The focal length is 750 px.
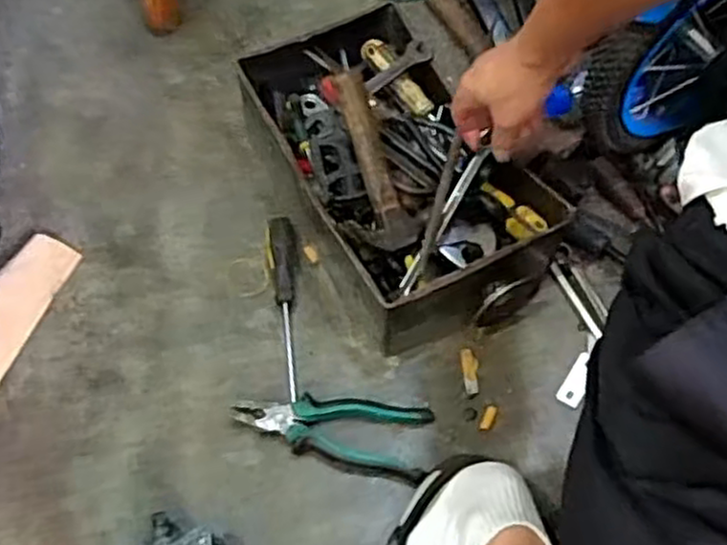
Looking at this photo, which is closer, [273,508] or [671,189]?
[273,508]

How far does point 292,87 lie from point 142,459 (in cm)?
45.8

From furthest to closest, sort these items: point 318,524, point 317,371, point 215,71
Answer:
point 215,71, point 317,371, point 318,524

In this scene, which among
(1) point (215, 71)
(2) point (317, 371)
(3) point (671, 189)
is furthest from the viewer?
(1) point (215, 71)

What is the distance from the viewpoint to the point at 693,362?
284mm

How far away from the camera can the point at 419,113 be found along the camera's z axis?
0.848m

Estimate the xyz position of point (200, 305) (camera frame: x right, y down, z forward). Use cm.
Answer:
(-17.6, 3.6, 80.1)

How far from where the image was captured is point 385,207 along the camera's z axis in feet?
2.387

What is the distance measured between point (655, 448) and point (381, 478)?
1.410ft

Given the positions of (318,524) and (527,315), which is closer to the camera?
(318,524)

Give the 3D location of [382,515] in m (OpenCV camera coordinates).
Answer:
(0.017, 0.225, 0.695)

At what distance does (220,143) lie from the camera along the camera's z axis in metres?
0.913

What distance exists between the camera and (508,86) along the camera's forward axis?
2.053 ft

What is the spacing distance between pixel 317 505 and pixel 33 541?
26.5 centimetres

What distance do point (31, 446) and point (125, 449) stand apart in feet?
0.313

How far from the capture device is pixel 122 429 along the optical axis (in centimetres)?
73.7

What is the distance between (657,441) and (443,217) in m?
0.434

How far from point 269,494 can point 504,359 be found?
273mm

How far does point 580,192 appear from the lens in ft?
2.800

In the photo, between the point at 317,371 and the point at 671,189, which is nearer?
the point at 317,371

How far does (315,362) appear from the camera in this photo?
77.0 centimetres

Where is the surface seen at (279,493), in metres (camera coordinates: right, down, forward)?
(-0.080, 0.210, 0.707)

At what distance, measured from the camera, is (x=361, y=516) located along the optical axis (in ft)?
2.281
